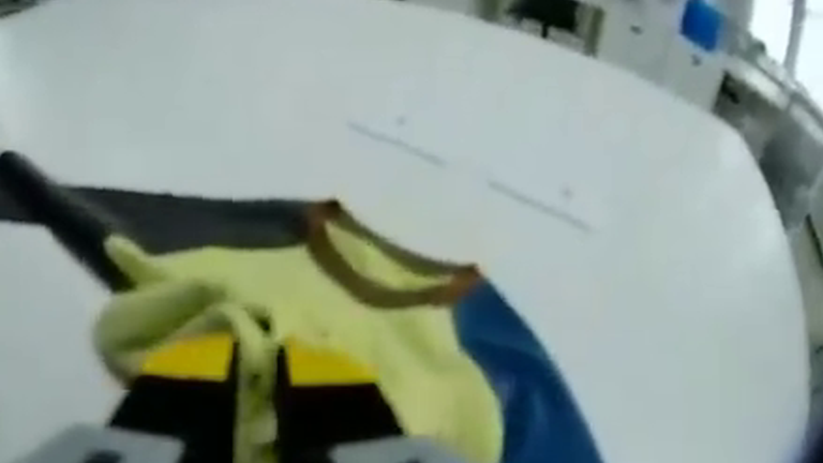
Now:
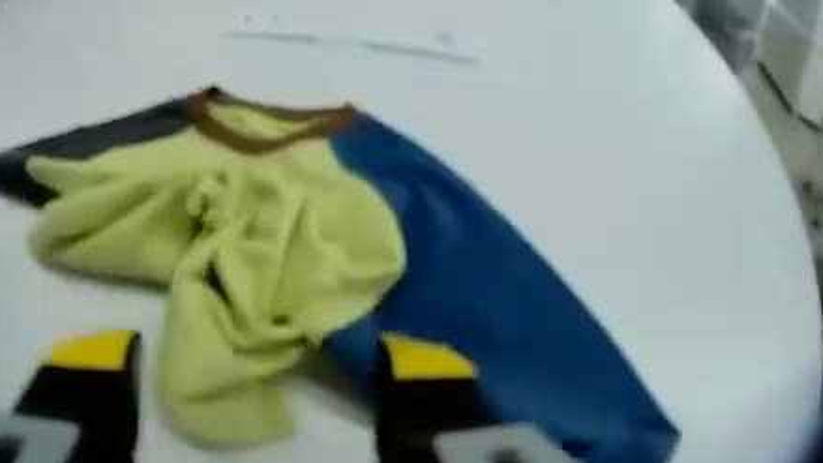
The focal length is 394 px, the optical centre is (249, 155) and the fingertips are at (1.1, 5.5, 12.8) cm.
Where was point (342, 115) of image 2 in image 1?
[467, 278]
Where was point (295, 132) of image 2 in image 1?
[418, 288]
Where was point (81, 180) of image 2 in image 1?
[164, 278]
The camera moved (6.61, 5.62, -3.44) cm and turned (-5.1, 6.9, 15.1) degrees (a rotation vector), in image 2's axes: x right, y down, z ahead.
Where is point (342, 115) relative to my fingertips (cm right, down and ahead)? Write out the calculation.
In image 1: (467, 278)
Lens distortion: too large to triangulate
Depth by eye: about 29.3 cm
Right of the camera: about 7.1 cm
Down from the camera: about -3.1 cm
From the fingertips = (right, down, depth) - fingertips = (7.1, -3.1, 29.3) - (1.1, 5.5, 12.8) = (6.0, -8.6, 16.5) cm
Would the fingertips close on that exact spot? no
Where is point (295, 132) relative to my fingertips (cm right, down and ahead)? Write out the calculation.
In image 1: (418, 288)
Lens distortion: too large to triangulate
Depth by eye: about 29.1 cm
Right of the camera = (x - centre x) * depth / focal length = (295 - 249) * 29.1 / 394 = 3.4 cm
Down from the camera = (y - centre y) * depth / focal length = (132 - 155) * 29.1 / 394 = -1.7 cm
From the fingertips = (right, down, depth) - fingertips = (3.4, -1.7, 29.1) - (1.1, 5.5, 12.8) = (2.3, -7.2, 16.3) cm
Would the fingertips close on that exact spot? no
